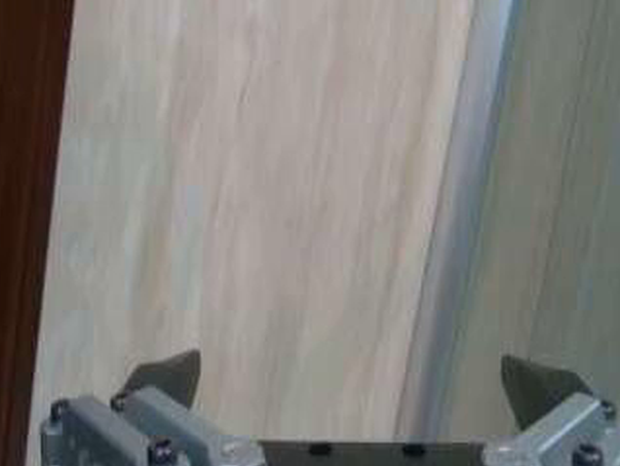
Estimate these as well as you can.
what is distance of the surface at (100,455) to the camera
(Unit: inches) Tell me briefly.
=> Roughly 5.6 inches from the viewpoint.
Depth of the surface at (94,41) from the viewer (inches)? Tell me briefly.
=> Depth: 13.7 inches.
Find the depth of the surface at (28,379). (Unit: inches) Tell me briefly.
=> The camera is 13.4 inches from the surface at (28,379).
